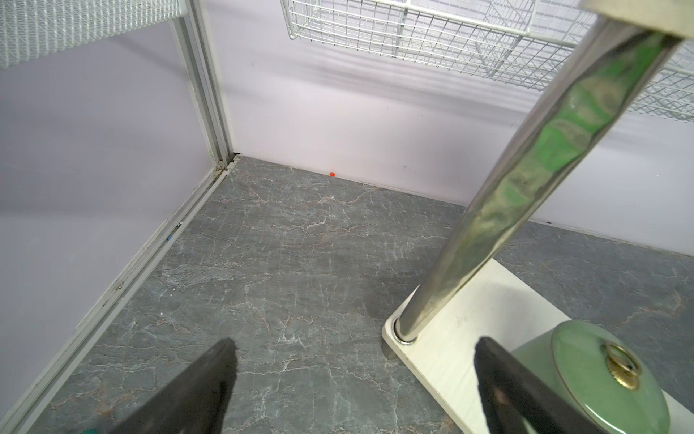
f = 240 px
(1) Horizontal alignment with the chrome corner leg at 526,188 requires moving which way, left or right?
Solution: right
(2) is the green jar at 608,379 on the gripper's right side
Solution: yes
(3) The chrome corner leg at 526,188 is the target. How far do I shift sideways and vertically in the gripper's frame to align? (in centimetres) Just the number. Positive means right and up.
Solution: 8.7, 4.4
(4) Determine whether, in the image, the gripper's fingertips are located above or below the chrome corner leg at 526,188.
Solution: below
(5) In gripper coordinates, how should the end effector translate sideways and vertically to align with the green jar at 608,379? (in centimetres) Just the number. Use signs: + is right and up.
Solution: 19.0, -9.4
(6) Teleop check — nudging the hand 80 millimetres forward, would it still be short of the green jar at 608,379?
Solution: no
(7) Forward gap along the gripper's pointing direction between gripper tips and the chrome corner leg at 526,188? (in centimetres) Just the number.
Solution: 5.0
